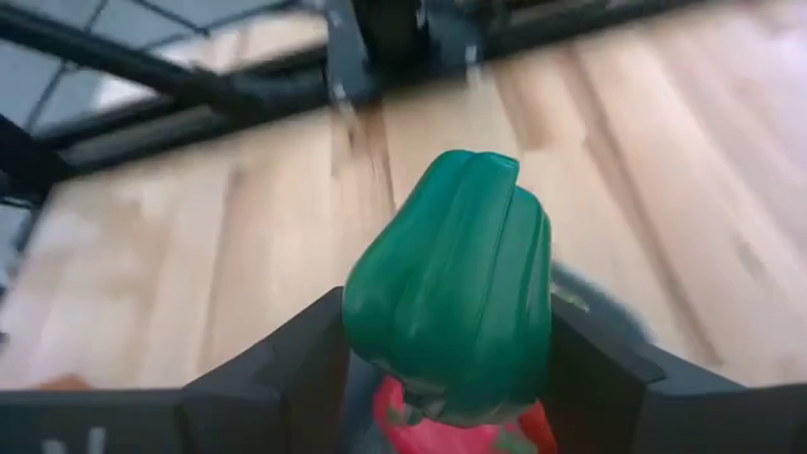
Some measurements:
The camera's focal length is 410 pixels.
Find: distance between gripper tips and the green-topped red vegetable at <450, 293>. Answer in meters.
0.037 m
